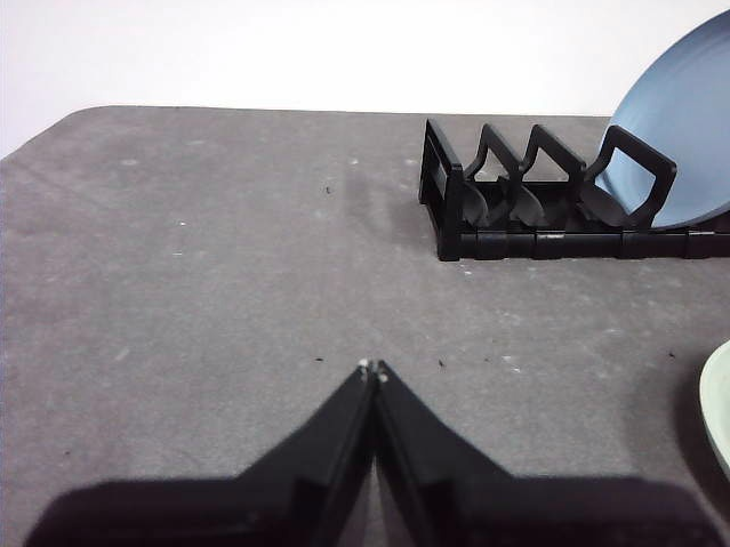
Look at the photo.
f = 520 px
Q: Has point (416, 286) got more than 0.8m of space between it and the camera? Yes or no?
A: no
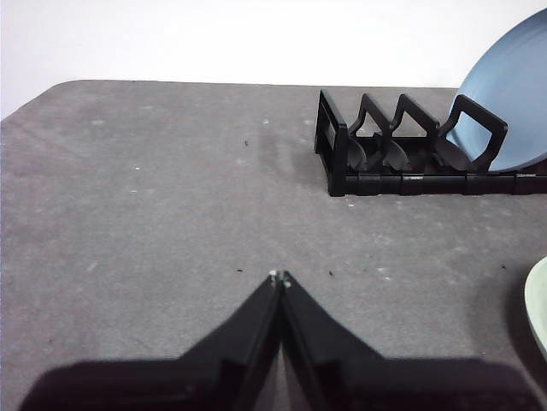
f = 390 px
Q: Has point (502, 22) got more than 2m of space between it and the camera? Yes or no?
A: no
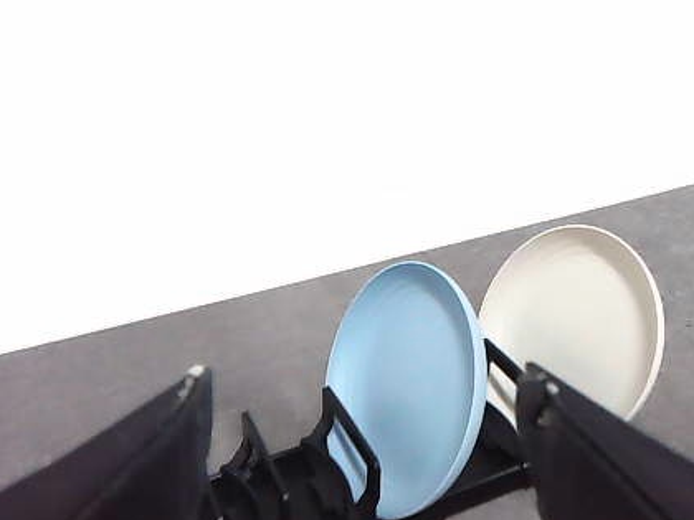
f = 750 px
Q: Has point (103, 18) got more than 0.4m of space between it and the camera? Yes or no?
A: yes
